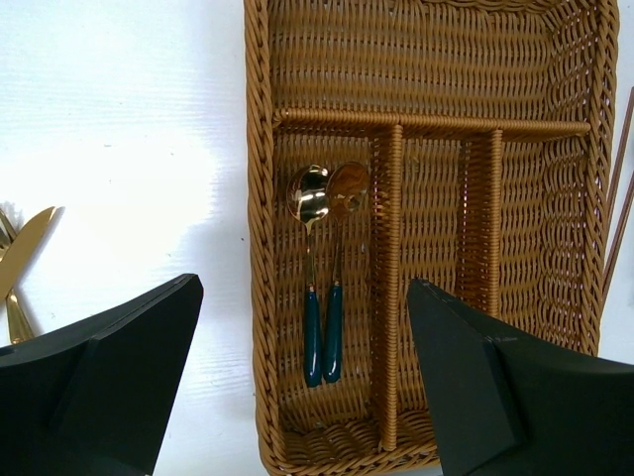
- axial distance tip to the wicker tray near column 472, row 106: 23.1 cm.
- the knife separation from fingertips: 24.7 cm.
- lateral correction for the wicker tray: Right.
